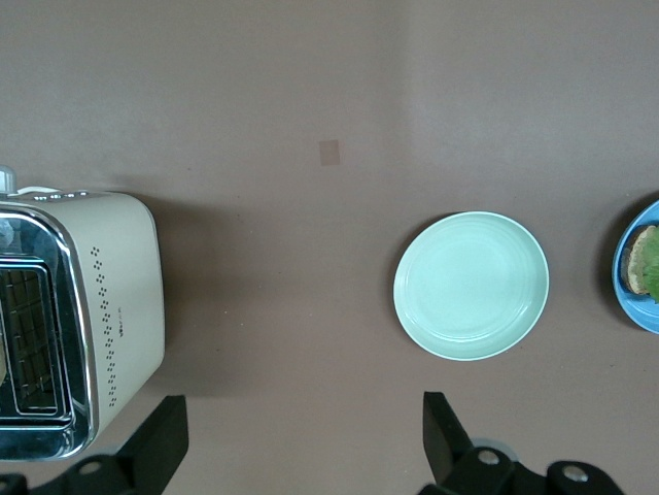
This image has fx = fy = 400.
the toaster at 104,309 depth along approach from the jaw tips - 216 millimeters
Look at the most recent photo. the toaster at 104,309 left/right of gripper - left
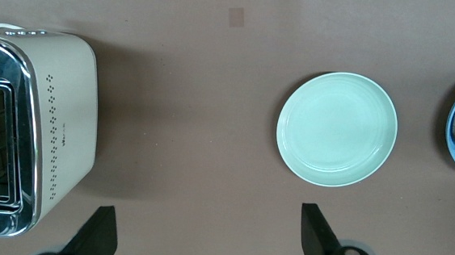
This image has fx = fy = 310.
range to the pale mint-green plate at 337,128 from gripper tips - 414 millimeters
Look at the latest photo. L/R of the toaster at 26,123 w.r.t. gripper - left
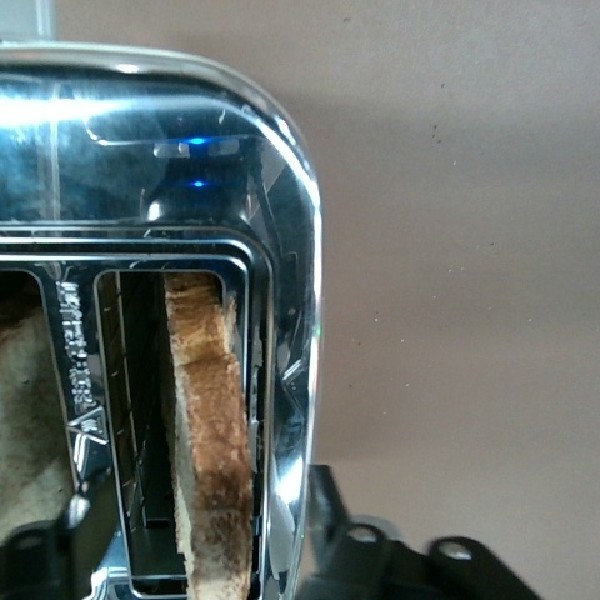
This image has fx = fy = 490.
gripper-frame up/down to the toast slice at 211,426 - 36 millimeters up
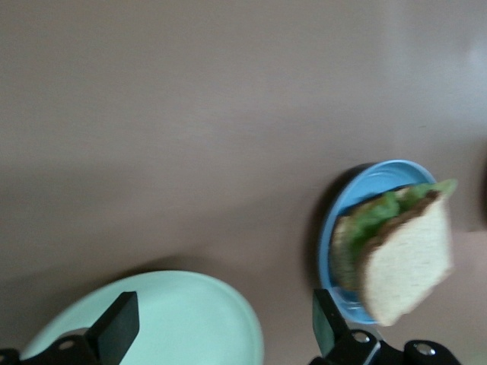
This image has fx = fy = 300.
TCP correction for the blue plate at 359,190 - 144 millimeters to the right / 40 millimeters up
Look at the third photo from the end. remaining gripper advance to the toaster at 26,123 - 188 millimeters
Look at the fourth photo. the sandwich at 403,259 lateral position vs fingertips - 185 millimeters to the right
